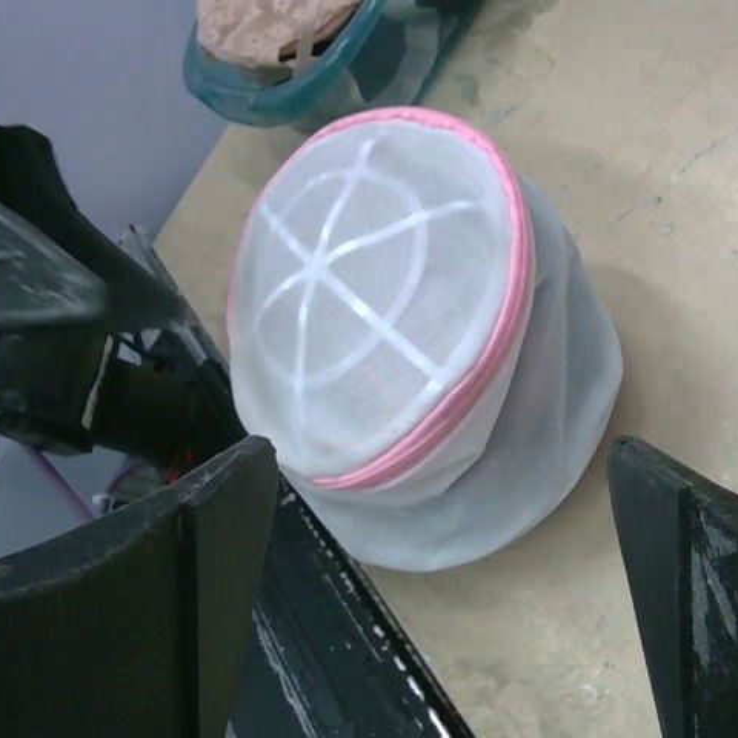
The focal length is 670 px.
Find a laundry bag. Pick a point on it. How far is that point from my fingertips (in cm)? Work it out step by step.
Where the fingertips would meet: pixel (441, 448), depth: about 15.0 cm
Laundry bag: pixel (425, 354), depth: about 22.1 cm
Ahead = object depth - fingertip depth = 22.1 - 15.0 = 7.1 cm
Right of the fingertips: about -0.6 cm
Down from the fingertips: about -2.4 cm
Distance = sqrt(ahead^2 + right^2 + down^2) = sqrt(7.1^2 + (-0.6)^2 + (-2.4)^2) = 7.5 cm
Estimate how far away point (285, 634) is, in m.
0.371
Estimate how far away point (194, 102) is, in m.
0.650
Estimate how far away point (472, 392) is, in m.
0.216
